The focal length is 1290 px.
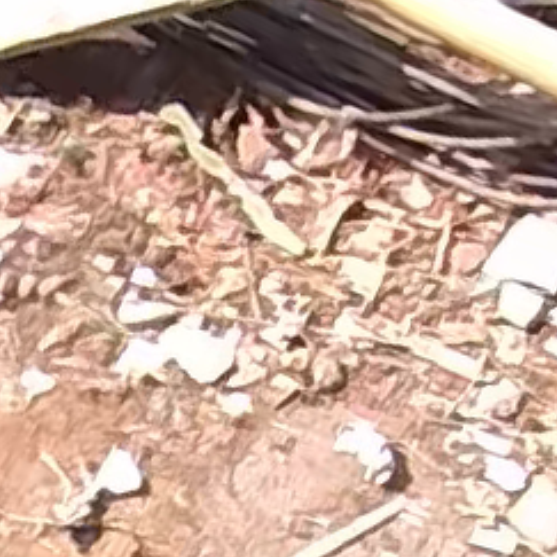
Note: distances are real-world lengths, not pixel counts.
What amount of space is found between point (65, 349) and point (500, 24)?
54.4cm

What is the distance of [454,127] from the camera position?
1507 millimetres

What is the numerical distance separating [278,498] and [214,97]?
59.9cm

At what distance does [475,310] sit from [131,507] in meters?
0.43

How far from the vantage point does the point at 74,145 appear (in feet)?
5.11

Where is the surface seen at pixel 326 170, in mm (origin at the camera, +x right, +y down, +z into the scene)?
(57, -125, 1528)

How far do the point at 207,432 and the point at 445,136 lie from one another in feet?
1.60

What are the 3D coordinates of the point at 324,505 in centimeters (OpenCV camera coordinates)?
(4.1, 20.5, 116.1)

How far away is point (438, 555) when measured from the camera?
3.684ft

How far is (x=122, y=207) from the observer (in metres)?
1.48

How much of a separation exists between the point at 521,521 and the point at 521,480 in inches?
1.99

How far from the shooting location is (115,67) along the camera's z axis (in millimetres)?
1660

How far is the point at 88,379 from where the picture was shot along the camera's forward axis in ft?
4.20

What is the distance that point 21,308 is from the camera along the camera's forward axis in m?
1.37

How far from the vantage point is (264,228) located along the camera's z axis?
146.6cm

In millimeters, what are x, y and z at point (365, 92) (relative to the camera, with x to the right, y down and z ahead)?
(106, -222, 1577)

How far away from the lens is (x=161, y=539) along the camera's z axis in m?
1.13
